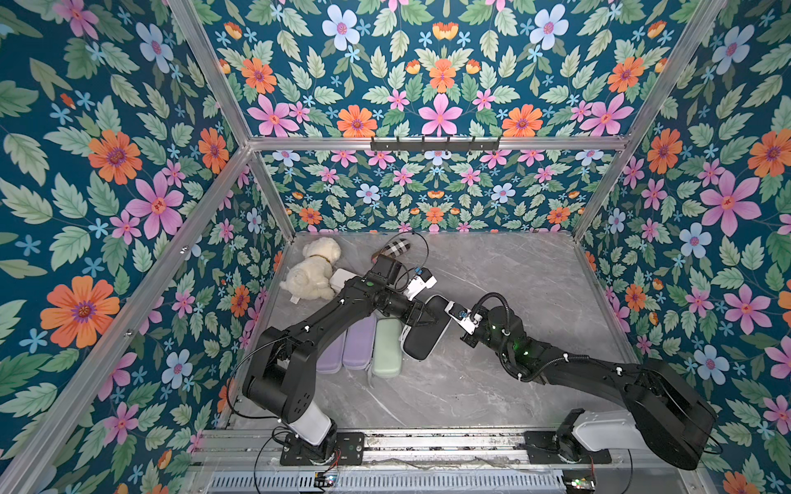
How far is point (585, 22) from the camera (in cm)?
72.0
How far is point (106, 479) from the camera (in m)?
0.547
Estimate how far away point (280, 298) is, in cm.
103.0
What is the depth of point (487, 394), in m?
0.840
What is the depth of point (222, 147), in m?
0.866
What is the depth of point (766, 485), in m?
0.603
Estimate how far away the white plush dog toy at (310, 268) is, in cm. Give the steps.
Edge pixels: (306, 298), (315, 237)
True span: about 22.2 cm
Span in the image = sqrt((315 - 306)^2 + (298 - 237)^2) = 62 px
Focal length: about 300 px
Distance = focal length * true span / span in the image = 300 * 22.2 / 62 = 107.4 cm
